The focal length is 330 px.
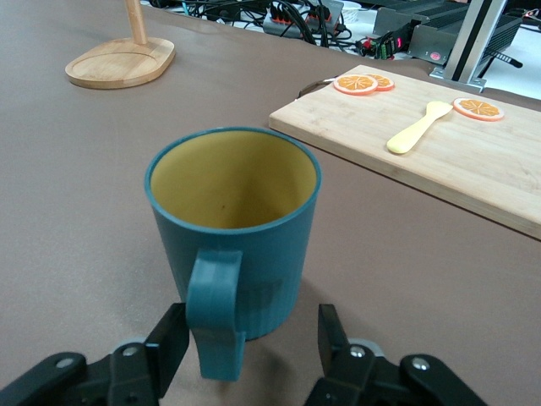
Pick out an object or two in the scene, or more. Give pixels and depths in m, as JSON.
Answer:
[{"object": "handle", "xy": [215, 314], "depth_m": 0.117}]

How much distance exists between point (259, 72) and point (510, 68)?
0.459 m

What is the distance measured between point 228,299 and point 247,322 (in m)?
0.058

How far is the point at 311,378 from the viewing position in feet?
0.577

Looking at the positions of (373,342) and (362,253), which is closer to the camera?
(373,342)

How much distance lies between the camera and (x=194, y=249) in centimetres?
12.9

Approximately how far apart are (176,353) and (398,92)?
1.385ft

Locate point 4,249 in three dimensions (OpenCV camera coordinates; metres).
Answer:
(-0.194, 0.031, 0.234)

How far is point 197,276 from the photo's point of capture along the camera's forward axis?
120 millimetres

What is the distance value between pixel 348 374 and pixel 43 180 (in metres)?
0.311

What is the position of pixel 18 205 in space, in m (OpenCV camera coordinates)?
(-0.210, -0.001, 0.268)

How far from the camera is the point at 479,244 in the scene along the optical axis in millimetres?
255

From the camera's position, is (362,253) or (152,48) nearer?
(362,253)

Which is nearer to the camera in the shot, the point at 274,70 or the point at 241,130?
the point at 241,130

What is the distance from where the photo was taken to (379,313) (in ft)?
0.679

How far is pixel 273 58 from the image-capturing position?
22.41 inches

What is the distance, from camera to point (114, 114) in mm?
393

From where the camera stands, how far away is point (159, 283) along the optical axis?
0.217 metres
